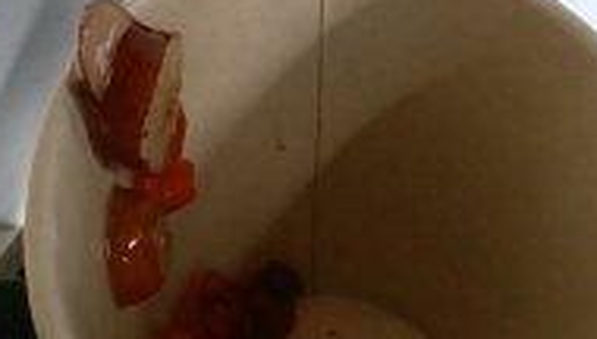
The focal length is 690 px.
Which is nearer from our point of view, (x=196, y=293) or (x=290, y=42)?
(x=290, y=42)

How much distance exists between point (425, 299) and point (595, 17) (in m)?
1.388

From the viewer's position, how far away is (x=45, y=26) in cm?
168.1

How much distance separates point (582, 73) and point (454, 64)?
24mm

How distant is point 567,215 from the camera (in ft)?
0.319

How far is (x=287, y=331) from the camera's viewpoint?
154 millimetres

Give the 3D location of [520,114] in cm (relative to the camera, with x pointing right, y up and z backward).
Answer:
(3.3, 0.8, -10.4)

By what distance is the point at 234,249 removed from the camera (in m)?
0.148

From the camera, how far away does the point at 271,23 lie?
0.107 m

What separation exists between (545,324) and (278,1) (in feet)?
0.213

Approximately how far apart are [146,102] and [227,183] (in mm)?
48

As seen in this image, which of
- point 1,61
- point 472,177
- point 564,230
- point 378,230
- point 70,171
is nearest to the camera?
point 70,171

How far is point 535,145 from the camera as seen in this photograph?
103mm

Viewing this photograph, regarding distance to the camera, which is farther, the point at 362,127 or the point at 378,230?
the point at 378,230

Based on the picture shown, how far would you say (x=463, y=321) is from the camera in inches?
5.76

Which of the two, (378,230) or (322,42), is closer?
(322,42)

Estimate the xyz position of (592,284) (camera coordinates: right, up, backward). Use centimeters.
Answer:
(3.9, -1.5, -9.3)

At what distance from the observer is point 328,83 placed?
12.2cm

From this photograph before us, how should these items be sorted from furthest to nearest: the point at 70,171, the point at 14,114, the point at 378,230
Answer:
the point at 14,114 → the point at 378,230 → the point at 70,171

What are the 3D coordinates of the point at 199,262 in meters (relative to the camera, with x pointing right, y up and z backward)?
(-0.020, -0.019, -0.138)

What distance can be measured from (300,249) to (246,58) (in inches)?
2.48

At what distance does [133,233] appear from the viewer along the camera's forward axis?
0.303 feet
